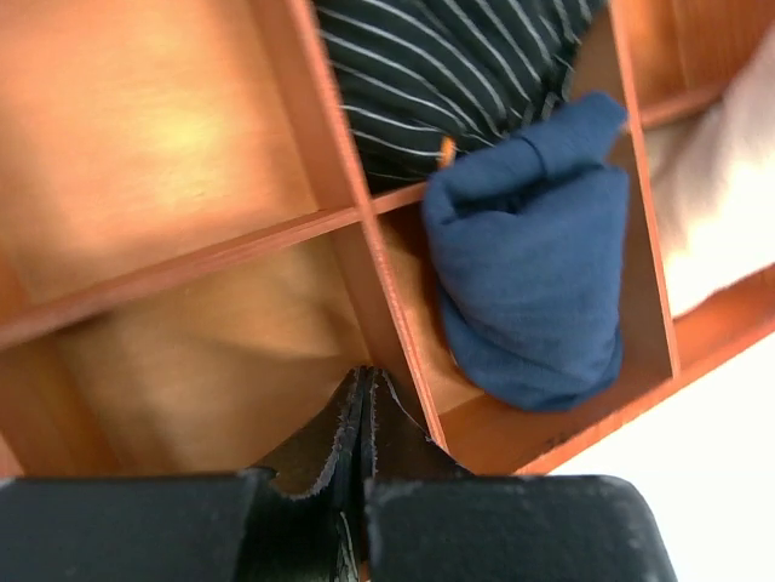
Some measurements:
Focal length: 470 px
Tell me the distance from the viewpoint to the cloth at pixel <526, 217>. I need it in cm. 11.5 cm
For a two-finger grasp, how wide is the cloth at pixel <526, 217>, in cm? 4.9 cm
